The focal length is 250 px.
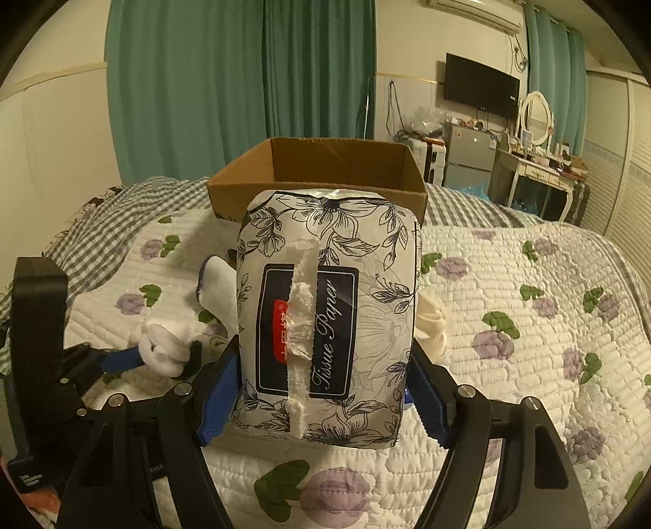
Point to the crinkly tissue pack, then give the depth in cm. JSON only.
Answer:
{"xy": [326, 318], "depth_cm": 9.1}

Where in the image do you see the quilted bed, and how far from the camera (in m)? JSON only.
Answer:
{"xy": [529, 326], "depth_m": 0.210}

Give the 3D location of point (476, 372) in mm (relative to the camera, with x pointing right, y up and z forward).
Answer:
(138, -90, 186)

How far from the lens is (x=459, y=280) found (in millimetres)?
271

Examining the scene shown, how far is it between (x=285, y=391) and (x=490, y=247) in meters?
0.349

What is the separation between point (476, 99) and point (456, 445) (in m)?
2.331

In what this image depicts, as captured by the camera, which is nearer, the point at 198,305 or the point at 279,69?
the point at 198,305

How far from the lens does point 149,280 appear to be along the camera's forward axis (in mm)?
278

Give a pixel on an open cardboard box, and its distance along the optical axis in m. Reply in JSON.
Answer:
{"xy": [317, 171], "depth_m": 0.380}

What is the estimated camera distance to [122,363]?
146mm

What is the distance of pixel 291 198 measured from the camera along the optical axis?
100mm

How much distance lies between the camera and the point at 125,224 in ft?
1.108

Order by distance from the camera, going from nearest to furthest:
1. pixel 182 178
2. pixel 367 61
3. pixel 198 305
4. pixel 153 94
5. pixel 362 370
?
pixel 362 370 → pixel 198 305 → pixel 153 94 → pixel 182 178 → pixel 367 61

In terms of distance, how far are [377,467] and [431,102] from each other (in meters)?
2.236

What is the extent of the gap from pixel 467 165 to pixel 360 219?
1887 mm

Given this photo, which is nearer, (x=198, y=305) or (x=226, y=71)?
(x=198, y=305)

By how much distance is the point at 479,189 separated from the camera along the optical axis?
131.2 cm

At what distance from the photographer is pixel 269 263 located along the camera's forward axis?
3.76 inches

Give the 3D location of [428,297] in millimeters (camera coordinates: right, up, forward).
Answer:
(88, -20, 201)

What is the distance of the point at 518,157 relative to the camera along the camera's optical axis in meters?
1.347
